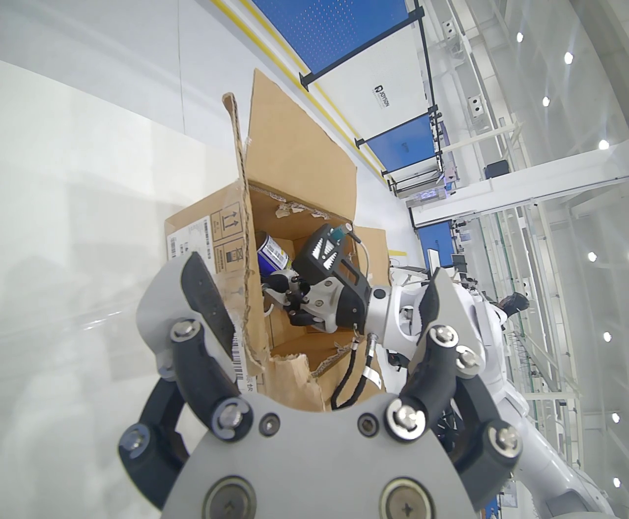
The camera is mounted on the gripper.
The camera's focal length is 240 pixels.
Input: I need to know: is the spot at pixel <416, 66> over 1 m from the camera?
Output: Yep
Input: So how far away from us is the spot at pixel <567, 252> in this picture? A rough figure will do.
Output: 4.7 m
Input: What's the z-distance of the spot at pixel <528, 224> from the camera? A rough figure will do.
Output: 5.0 m
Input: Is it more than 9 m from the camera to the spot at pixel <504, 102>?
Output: Nope
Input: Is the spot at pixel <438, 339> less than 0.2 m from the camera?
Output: Yep
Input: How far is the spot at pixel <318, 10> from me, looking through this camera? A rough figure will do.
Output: 1.7 m
